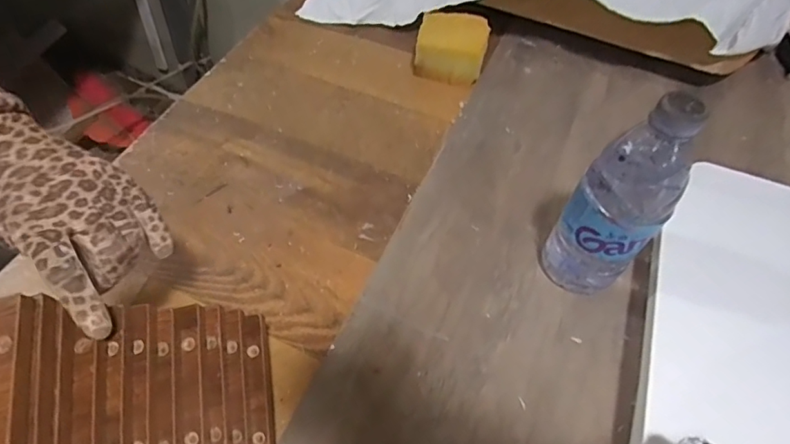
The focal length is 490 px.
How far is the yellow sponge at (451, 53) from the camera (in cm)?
64.7
